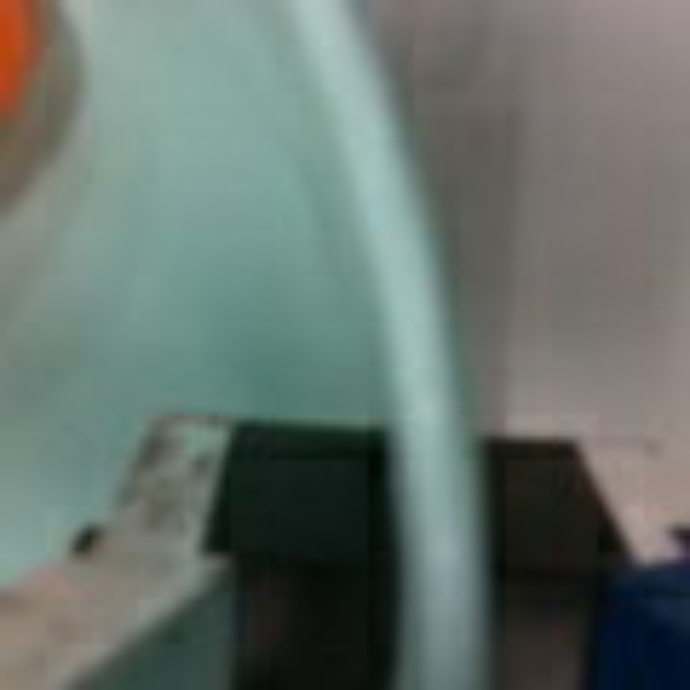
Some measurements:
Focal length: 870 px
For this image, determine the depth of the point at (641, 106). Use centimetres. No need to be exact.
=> approx. 22 centimetres
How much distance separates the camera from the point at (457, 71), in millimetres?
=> approx. 230 millimetres
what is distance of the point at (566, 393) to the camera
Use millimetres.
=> approx. 254 millimetres
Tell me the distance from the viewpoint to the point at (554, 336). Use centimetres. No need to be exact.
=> approx. 25 centimetres
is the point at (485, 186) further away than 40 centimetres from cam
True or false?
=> false
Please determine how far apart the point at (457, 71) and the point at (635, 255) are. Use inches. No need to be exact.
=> approx. 3 inches
